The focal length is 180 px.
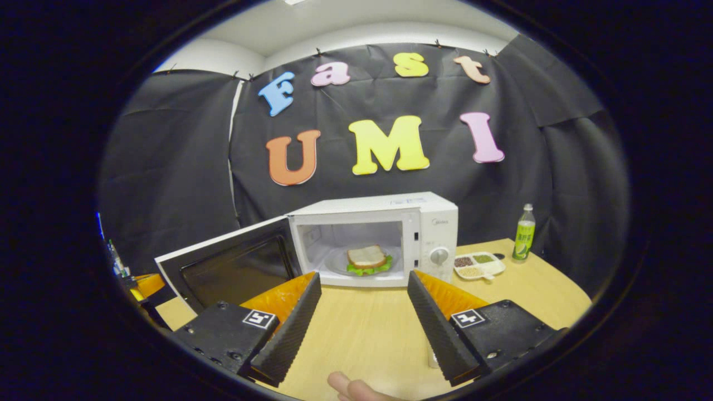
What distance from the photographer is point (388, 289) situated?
42.7 centimetres

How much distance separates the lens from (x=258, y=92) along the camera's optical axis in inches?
29.77

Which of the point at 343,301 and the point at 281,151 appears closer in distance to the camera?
the point at 343,301

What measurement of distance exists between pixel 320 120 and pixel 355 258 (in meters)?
0.711

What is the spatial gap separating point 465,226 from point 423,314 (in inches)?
28.61

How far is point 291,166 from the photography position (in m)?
0.801

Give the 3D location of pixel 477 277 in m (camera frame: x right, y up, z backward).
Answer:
(0.332, -0.232, -0.373)

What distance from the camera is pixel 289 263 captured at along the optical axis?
0.434 metres

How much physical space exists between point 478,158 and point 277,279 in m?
0.886

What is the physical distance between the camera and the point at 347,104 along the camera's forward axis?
752 millimetres

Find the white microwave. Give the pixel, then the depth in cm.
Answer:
[432,223], 34.8 cm

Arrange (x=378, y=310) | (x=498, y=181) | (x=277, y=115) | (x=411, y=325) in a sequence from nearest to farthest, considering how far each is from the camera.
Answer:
1. (x=411, y=325)
2. (x=378, y=310)
3. (x=498, y=181)
4. (x=277, y=115)

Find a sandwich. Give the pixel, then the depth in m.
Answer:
(365,257), 0.517 m

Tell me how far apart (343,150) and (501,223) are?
2.740 ft

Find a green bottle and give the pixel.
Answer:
(522,232)

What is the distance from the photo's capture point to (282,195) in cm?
82.6

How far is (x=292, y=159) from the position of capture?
794 millimetres

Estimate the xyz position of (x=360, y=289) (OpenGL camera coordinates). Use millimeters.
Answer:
(6, -272, -445)

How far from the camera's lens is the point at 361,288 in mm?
451

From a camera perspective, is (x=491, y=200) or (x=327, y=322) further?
(x=491, y=200)
